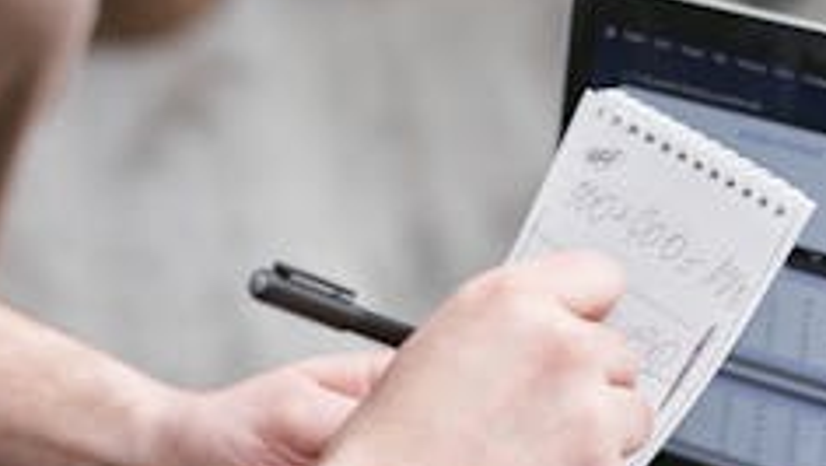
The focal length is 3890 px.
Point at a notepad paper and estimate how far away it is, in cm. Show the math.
Pixel: (666, 240)
Edge pixels: (610, 92), (715, 369)
Size in the image = sqrt((715 - 610)^2 + (369 - 92)^2) = 296 px
True size: about 9.3 cm
Distance from the camera = focal length * true size / size in the image = 3890 * 9.3 / 296 = 122.2 cm
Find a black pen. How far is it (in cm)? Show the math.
Pixel: (323, 303)
Edge pixels: (253, 275), (407, 338)
Size in the image = sqrt((407 - 253)^2 + (338 - 275)^2) = 166 px
True size: about 5.7 cm
Distance from the camera = focal length * true size / size in the image = 3890 * 5.7 / 166 = 133.6 cm
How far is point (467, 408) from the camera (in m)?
1.189
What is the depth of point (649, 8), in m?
1.336
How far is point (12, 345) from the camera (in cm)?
135.6
